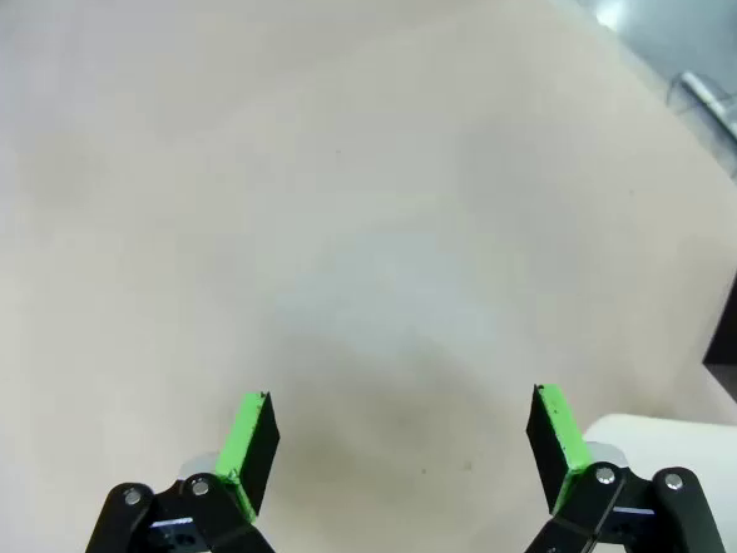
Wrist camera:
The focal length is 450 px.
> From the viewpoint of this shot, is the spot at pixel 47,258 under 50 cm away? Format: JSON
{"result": true}
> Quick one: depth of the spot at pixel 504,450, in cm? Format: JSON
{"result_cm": 25.4}
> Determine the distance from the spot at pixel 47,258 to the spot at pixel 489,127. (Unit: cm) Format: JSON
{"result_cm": 29.4}
